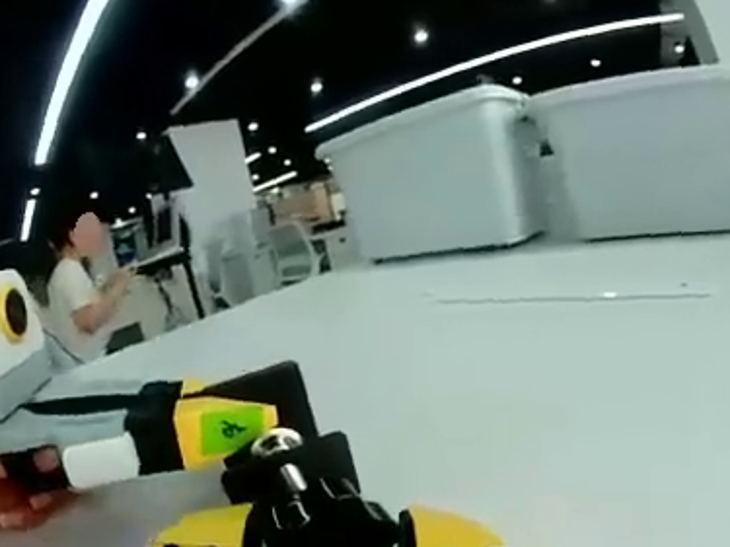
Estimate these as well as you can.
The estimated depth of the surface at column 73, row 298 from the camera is 51 inches.
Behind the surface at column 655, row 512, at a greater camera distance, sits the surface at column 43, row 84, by 91 inches.
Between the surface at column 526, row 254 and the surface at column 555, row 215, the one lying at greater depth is the surface at column 555, row 215.
